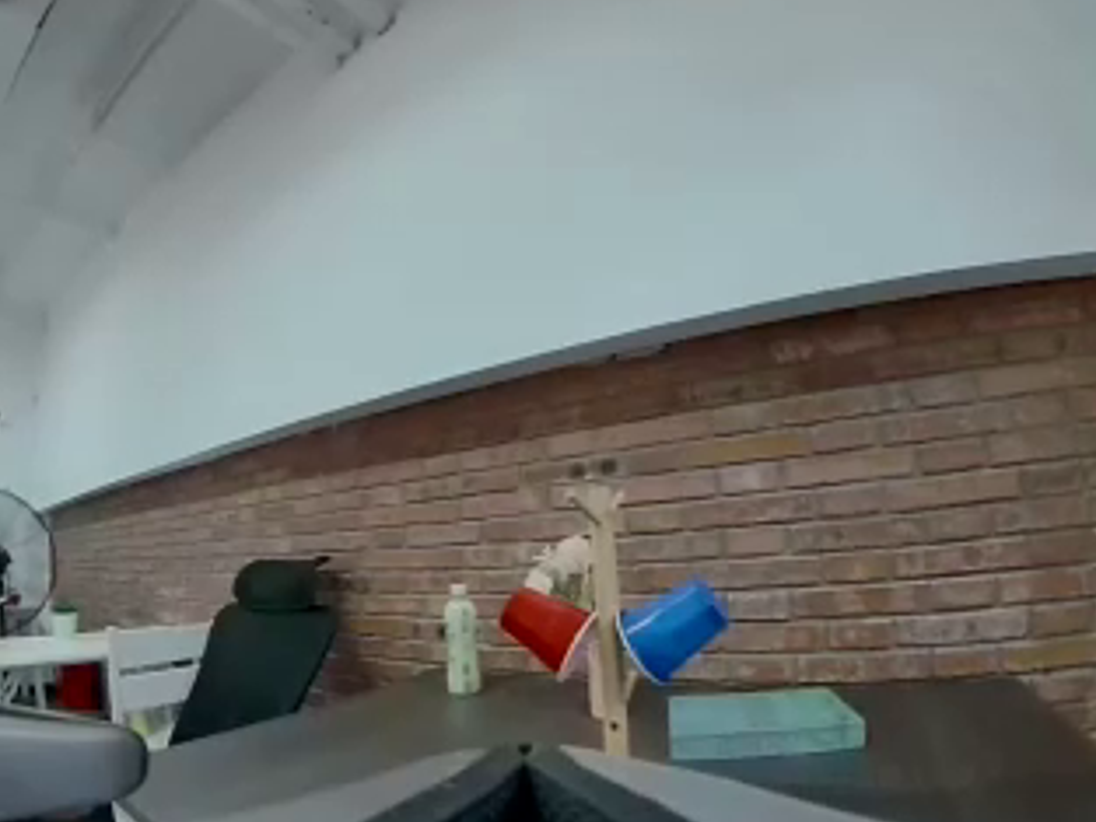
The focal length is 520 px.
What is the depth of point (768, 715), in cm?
64.9
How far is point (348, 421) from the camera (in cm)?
151.0
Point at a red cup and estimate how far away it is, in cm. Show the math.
Position in the image: (544, 624)
Opposite edges: (513, 599), (583, 652)
Apparent size = sqrt((583 - 513)**2 + (652 - 599)**2) = 88 px
Real size ~ 8.0 cm
Distance = focal length * real size / apparent size = 520 * 8.0 / 88 = 47.3 cm
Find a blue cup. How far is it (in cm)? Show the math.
Position in the image: (677, 624)
Opposite edges: (634, 659), (708, 590)
Apparent size = sqrt((708 - 634)**2 + (659 - 590)**2) = 101 px
Real size ~ 8.3 cm
Distance = focal length * real size / apparent size = 520 * 8.3 / 101 = 42.7 cm
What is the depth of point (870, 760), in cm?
51.7
